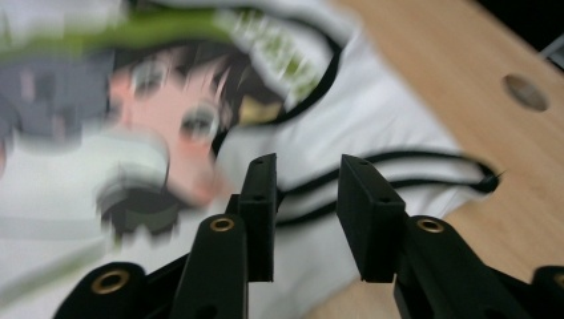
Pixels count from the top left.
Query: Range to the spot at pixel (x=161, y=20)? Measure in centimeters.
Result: Approximately 21.4 cm
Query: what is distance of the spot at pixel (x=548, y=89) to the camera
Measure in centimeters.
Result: Approximately 30.3 cm
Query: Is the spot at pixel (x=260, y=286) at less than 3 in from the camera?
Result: No
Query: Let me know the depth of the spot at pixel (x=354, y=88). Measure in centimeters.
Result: Approximately 22.6 cm
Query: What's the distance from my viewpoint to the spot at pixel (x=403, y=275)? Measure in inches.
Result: Approximately 2.8 in
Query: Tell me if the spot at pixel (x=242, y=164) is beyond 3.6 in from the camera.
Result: Yes
